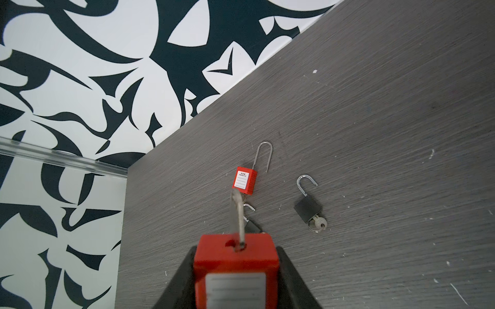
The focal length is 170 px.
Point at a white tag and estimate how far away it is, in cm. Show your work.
Position in the image: (234, 290)
Edge pixels: (206, 290), (265, 290)
Span in the image = 265 - 206 = 59 px
Real span ~ 2.6 cm
Depth = focal length * real span / span in the image = 170 * 2.6 / 59 = 7.5 cm
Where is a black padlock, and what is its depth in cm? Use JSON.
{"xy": [308, 209], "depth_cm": 26.3}
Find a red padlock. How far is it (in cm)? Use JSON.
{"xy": [246, 174], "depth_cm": 33.7}
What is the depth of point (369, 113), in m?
0.26
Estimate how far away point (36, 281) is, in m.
0.46
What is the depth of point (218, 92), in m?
0.50
